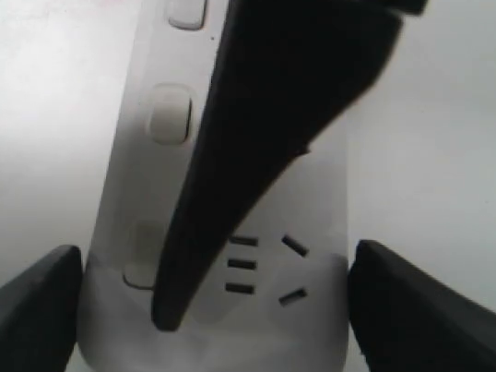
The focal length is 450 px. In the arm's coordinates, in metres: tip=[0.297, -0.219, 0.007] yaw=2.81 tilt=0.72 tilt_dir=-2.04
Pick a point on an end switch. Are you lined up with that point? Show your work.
End switch: pixel (141, 259)
Where the gripper would land if it went straight down: (218, 294)
Error right in the picture ≈ -0.021 m
Error up in the picture ≈ 0.006 m
Picture right, in the arm's axes = (cos(yaw), sin(yaw)) = (cos(2.81), sin(2.81)) = (-0.946, 0.326)
Picture up, in the arm's axes = (-sin(yaw), cos(yaw)) = (-0.326, -0.946)
Move = error right * picture right + error up * picture up = -0.021 * (-0.946, 0.326) + 0.006 * (-0.326, -0.946) = (0.018, -0.013) m
Goal = tip + move = (0.297, -0.219) + (0.018, -0.013) = (0.315, -0.232) m
Length of the move = sqrt(0.018^2 + (-0.013)^2) = 0.022 m
Lined up (within 0.02 m)? 0.022 >= 0.02, so no
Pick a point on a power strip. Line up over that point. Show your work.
Power strip: pixel (306, 176)
Where the gripper would land if it went straight down: (218, 294)
Error right in the picture ≈ 0.020 m
Error up in the picture ≈ 0.029 m
Picture right, in the arm's axes = (cos(yaw), sin(yaw)) = (cos(2.81), sin(2.81)) = (-0.946, 0.326)
Picture up, in the arm's axes = (-sin(yaw), cos(yaw)) = (-0.326, -0.946)
Move = error right * picture right + error up * picture up = 0.020 * (-0.946, 0.326) + 0.029 * (-0.326, -0.946) = (-0.028, -0.021) m
Goal = tip + move = (0.297, -0.219) + (-0.028, -0.021) = (0.269, -0.240) m
Length of the move = sqrt((-0.028)^2 + (-0.021)^2) = 0.035 m
Lined up before moving (within 0.02 m)? 0.035 >= 0.02, so no
